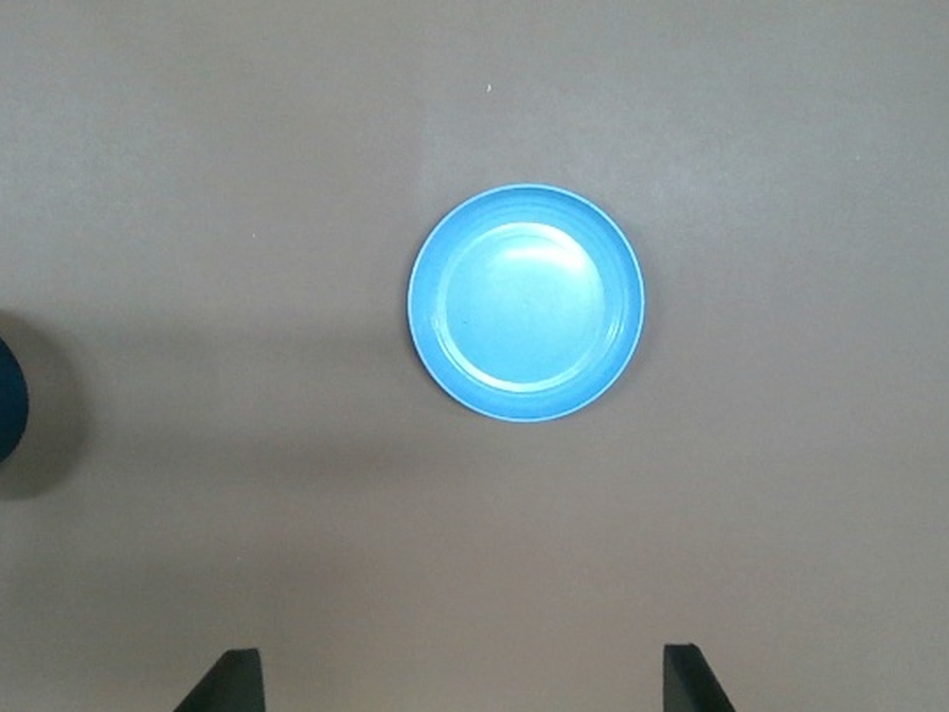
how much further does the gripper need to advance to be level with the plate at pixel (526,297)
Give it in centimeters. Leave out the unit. 43.0
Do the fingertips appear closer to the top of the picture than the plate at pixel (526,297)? no
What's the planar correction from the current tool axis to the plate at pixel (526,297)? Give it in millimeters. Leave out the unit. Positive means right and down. (30, -106)
